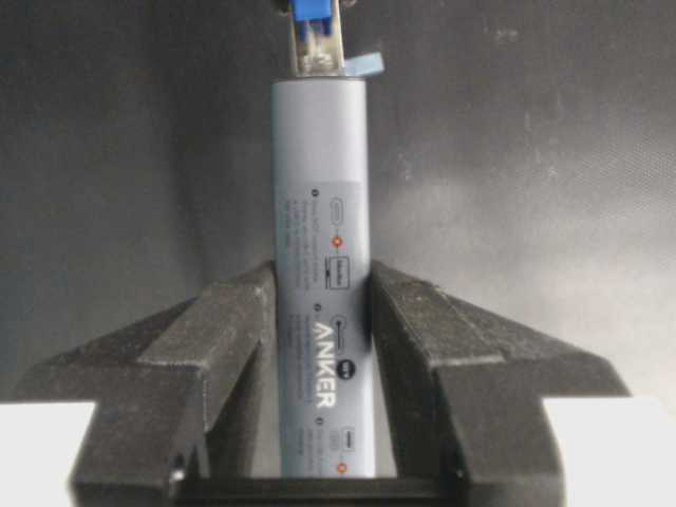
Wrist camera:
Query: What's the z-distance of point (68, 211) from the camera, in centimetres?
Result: 21.1 cm.
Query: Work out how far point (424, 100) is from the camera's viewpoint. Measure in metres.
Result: 0.204 m.
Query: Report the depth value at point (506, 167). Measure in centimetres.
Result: 20.6 cm.
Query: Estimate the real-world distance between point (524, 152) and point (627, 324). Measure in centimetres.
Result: 6.2 cm.
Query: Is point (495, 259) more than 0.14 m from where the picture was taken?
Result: Yes.
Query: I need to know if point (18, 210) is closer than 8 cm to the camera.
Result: No.
